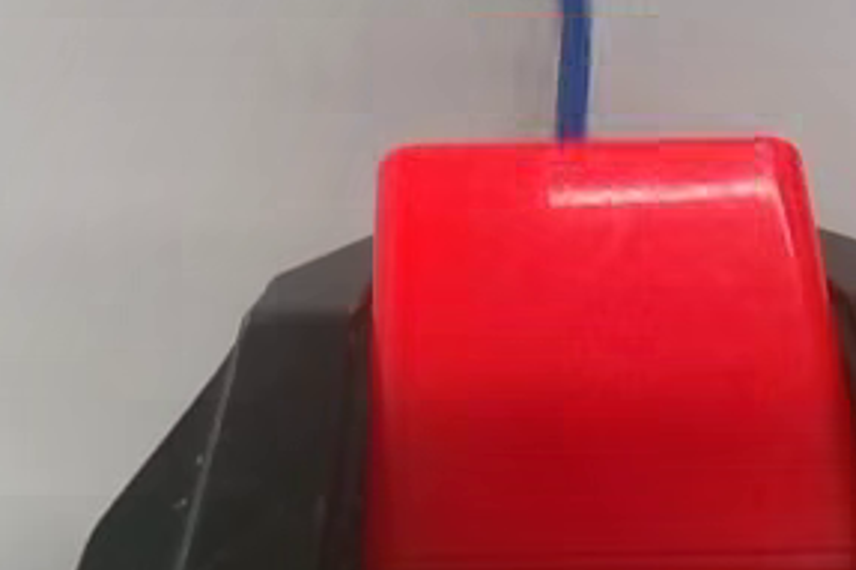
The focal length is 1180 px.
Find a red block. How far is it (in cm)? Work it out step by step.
Location: (609, 416)
Endpoints: (374, 412), (848, 402)
Span in pixels = √((848 − 374)² + (412 − 402)²) = 474 px
True span ≈ 2.8 cm
Depth = focal length × true span ÷ span in pixels = 1180 × 2.8 ÷ 474 = 7.0 cm
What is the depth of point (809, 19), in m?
0.11
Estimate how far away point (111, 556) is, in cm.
6.2
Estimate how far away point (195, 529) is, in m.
0.06
